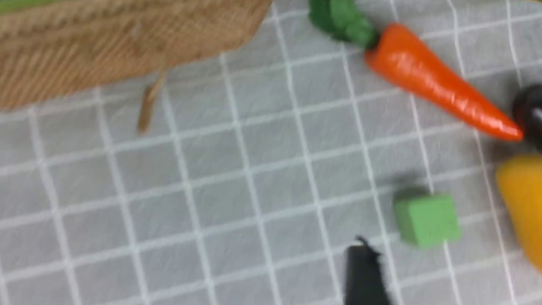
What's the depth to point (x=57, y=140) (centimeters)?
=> 35.6 cm or so.
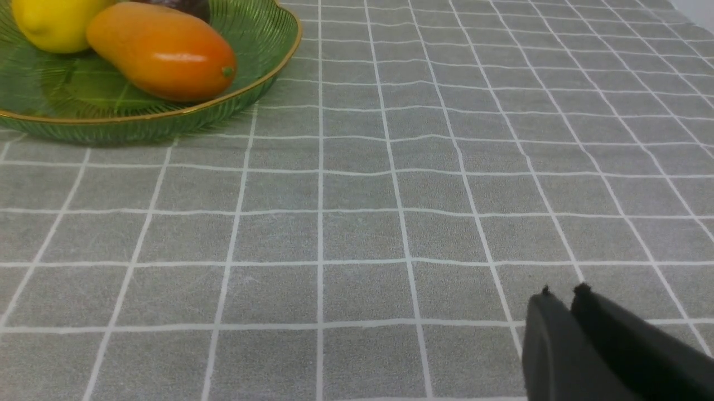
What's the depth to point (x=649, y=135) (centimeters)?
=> 39.6 cm or so.
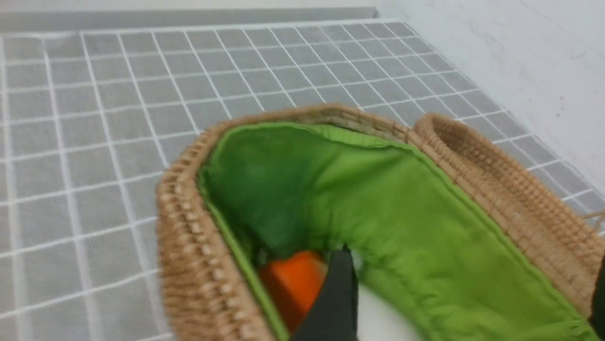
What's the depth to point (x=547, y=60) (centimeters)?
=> 56.2 cm or so.
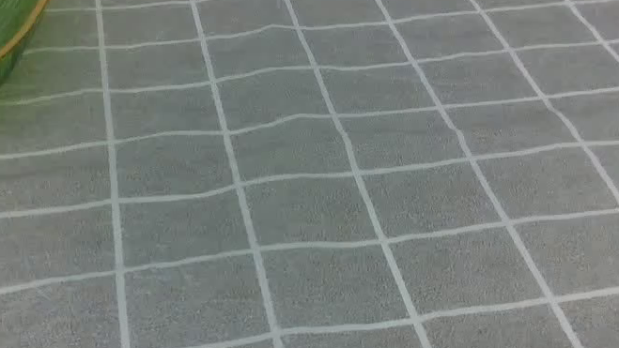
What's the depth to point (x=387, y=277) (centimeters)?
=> 30.1 cm or so.
